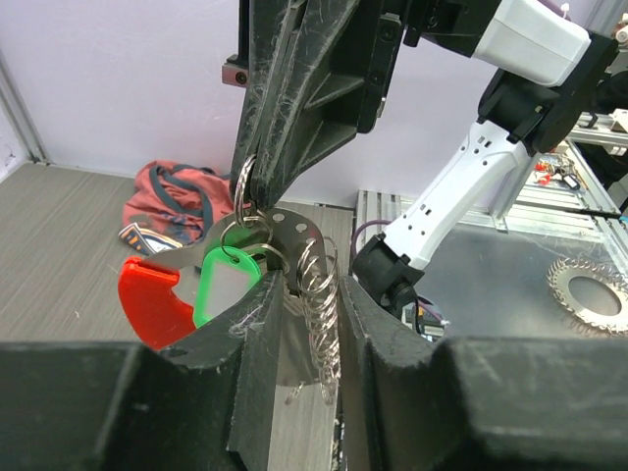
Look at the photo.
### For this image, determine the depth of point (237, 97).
In this image, the depth of point (237, 97) is roughly 71.8 cm.

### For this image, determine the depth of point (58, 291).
In this image, the depth of point (58, 291) is roughly 58.7 cm.

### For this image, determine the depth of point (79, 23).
In this image, the depth of point (79, 23) is roughly 65.5 cm.

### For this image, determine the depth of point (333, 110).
In this image, the depth of point (333, 110) is roughly 17.1 cm.

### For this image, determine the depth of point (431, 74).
In this image, the depth of point (431, 74) is roughly 65.2 cm.

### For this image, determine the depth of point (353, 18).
In this image, the depth of point (353, 18) is roughly 14.9 cm.

